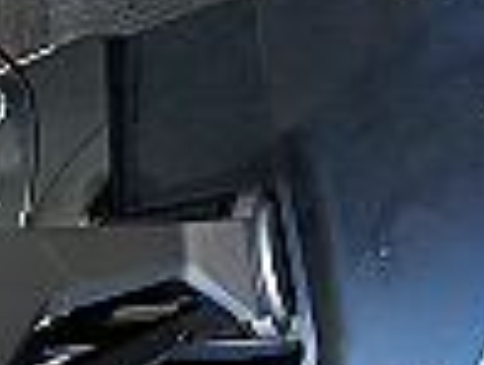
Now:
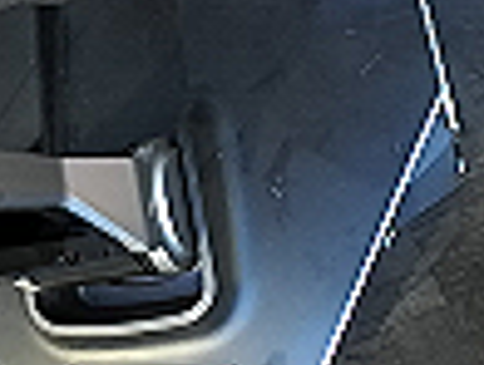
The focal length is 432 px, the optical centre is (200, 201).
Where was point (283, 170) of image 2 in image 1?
[391, 226]
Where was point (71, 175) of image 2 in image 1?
[190, 244]
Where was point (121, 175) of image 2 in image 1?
[234, 239]
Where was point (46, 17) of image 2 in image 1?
[115, 51]
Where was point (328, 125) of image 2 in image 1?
[443, 179]
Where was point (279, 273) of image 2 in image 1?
[388, 341]
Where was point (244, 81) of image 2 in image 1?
[343, 127]
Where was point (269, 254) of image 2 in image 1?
[376, 319]
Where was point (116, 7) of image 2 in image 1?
[189, 42]
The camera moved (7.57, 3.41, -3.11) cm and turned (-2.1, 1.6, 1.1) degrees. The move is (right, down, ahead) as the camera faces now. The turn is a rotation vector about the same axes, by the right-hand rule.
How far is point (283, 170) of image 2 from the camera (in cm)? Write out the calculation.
Same point in image 1: (391, 226)
Lens distortion: small
With the camera's turn undone = (391, 226) rotated by (2.1, -1.6, -1.1) degrees = (377, 206)
Parallax in x = 377 − 283 = 94 px
Pixels from centre = 377 − 200 = 177 px
Depth = (focal length × move right − pixels from centre × move ahead) / parallax = (432 × 7.57 − 177 × (-3.11)) / 94 = (3270.24 − (-550.47)) / 94 = 3820.71 / 94 = 40.6 cm
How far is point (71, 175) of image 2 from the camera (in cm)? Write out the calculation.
Same point in image 1: (190, 244)
Lens distortion: small
With the camera's turn undone = (190, 244) rotated by (2.1, -1.6, -1.1) degrees = (179, 228)
Parallax in x = 179 − 71 = 108 px
Pixels from centre = 179 − 200 = -21 px
Depth = (focal length × move right − pixels from centre × move ahead) / parallax = (432 × 7.57 − (-21) × (-3.11)) / 108 = (3270.24 − 65.31) / 108 = 3204.93 / 108 = 29.7 cm
